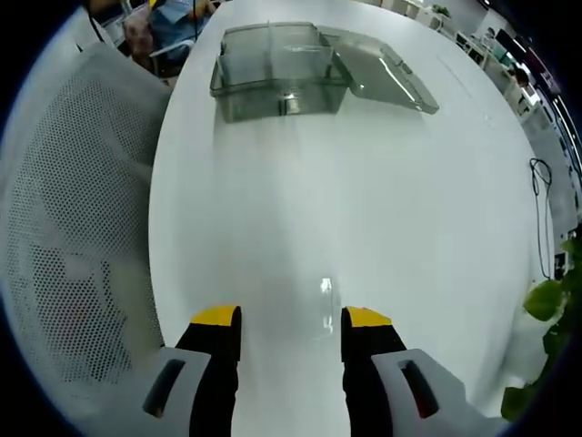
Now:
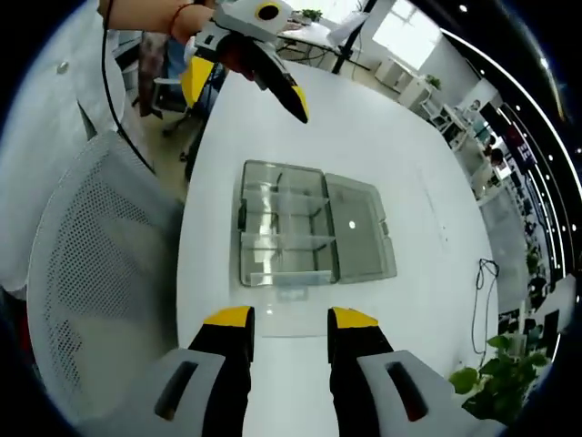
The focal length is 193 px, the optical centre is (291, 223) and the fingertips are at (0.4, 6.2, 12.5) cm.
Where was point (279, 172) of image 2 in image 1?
[265, 34]
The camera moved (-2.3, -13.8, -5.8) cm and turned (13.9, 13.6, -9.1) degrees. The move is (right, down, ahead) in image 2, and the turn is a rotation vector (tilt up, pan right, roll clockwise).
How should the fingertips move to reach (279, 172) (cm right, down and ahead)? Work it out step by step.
In image 1: (265, 34)
Lens distortion: too large to triangulate
Depth ≈ 26.3 cm
Right of the camera ≈ -1.7 cm
Down from the camera ≈ -7.1 cm
Offset = (right, down, depth) - fingertips = (-1.7, -7.1, 26.3) - (0.4, 6.2, 12.5) = (-2.1, -13.3, 13.8) cm
Would closing now pinch that exact spot? no
